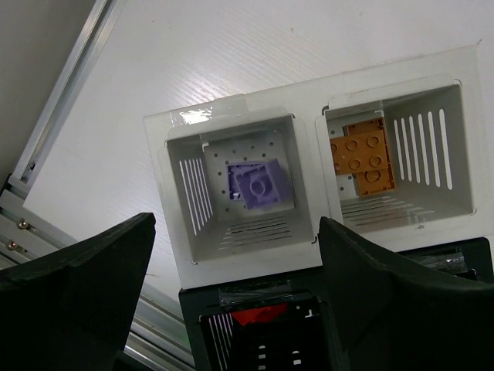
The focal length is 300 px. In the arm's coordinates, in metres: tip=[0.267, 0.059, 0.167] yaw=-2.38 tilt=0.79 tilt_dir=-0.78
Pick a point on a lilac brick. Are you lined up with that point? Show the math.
Lilac brick: at (263, 183)
Going straight down, the gripper lands at: (243, 194)
Error right in the picture ≈ 0.017 m
Error up in the picture ≈ 0.010 m
Picture right, in the arm's axes = (cos(yaw), sin(yaw)) = (cos(-2.38), sin(-2.38)) = (-0.724, -0.690)
Picture up, in the arm's axes = (-sin(yaw), cos(yaw)) = (0.690, -0.724)
Move = error right × picture right + error up × picture up = 0.017 × (-0.724, -0.690) + 0.010 × (0.690, -0.724) = (-0.005, -0.019) m
Goal = tip + move = (0.267, 0.059) + (-0.005, -0.019) = (0.262, 0.040) m
Distance to move = √((-0.005)² + (-0.019)²) = 0.01965 m
Lined up (within 0.02 m)? 0.01965 < 0.02, so yes
